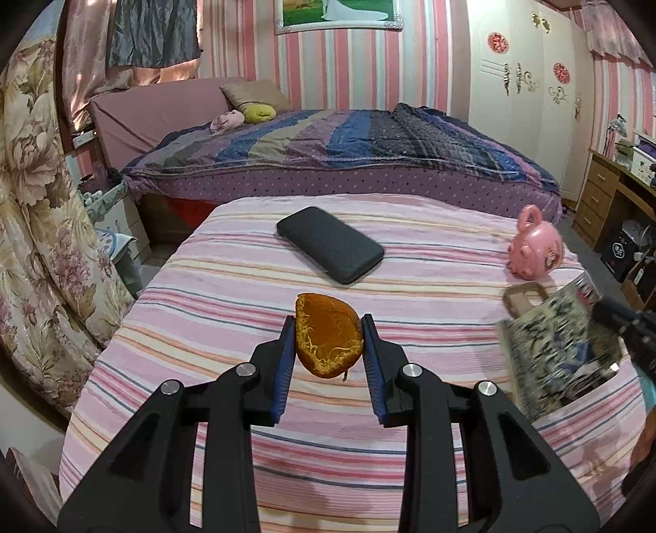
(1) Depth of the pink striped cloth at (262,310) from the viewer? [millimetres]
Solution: Around 267mm
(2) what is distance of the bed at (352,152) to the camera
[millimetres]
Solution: Around 828mm
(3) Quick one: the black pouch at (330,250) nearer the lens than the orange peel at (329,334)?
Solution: No
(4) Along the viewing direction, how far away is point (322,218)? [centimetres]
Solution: Around 38cm
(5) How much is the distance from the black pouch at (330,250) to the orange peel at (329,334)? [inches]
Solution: Around 9in
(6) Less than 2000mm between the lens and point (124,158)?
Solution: Yes
